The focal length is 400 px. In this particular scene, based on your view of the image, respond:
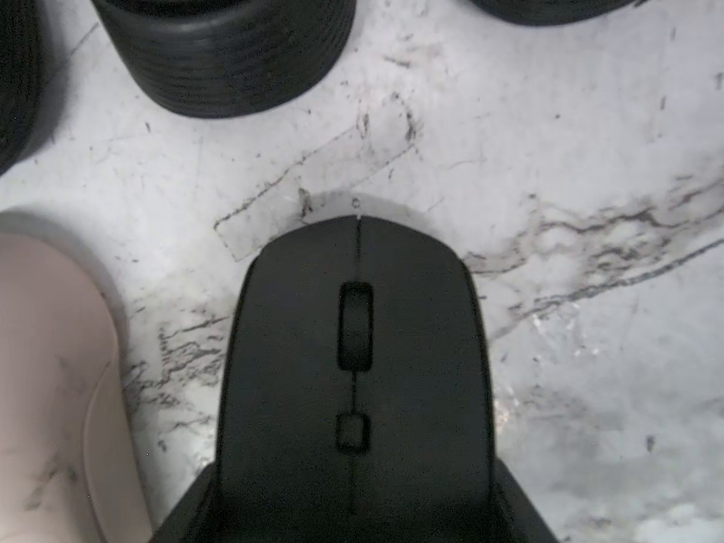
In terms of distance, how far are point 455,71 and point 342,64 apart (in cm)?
2.9

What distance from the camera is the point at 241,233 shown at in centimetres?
10.4

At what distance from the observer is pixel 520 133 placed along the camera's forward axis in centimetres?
10.2

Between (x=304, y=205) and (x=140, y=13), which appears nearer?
(x=140, y=13)

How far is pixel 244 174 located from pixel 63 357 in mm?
59

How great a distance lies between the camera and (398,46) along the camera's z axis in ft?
0.328

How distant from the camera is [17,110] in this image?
8.8 cm

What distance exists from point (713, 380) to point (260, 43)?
0.135 m

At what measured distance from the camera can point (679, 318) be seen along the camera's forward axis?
4.20 inches

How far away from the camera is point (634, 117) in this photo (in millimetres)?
102

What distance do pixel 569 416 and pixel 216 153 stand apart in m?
0.114

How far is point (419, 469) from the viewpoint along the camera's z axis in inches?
3.03

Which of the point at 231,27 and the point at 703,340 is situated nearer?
the point at 231,27

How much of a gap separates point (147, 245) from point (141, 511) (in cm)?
6.9

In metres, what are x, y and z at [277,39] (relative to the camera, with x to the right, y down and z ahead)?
(-0.017, -0.044, 0.079)

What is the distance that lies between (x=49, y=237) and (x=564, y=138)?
13.8 centimetres

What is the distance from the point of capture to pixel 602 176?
0.103 metres

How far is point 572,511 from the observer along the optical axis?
111 millimetres

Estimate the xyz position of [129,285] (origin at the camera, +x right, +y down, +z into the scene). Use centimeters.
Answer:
(-6.4, 0.4, 10.5)

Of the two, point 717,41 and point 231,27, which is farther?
point 717,41

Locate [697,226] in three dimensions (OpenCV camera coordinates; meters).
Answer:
(0.084, -0.011, 0.104)
